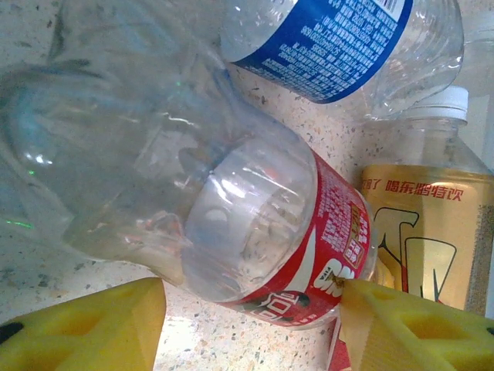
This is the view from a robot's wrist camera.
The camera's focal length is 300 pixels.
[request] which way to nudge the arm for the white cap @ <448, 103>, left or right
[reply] Right.
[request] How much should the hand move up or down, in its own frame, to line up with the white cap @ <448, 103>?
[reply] 4.1 centimeters up.
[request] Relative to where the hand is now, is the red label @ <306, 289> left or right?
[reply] Right.
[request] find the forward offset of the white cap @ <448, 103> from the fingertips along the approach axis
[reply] 8.9 centimeters.
